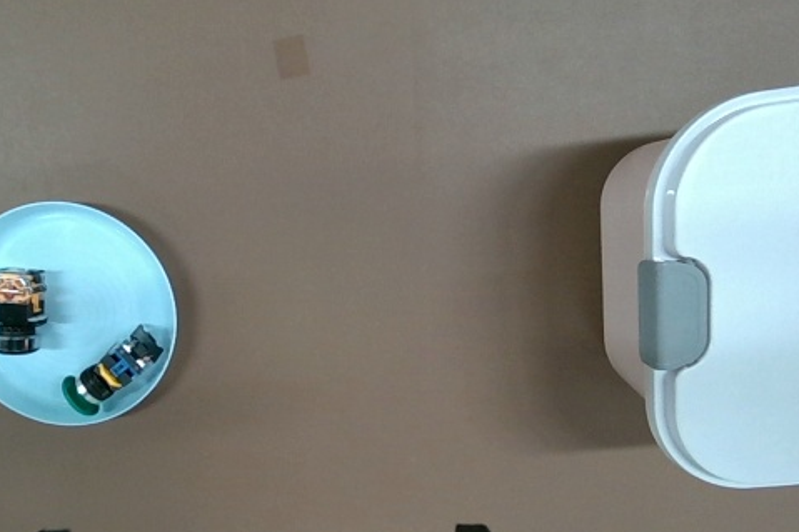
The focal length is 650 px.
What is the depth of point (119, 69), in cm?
49.7
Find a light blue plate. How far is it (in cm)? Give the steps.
Pixel: (109, 286)
Opposite edges: (62, 202), (62, 424)
Span in the image = 424 - 202 = 222 px
True span ≈ 18.3 cm
Depth = focal length · true span / span in the image = 650 · 18.3 / 222 = 53.6 cm
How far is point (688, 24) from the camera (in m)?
0.483
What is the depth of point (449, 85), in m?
0.495
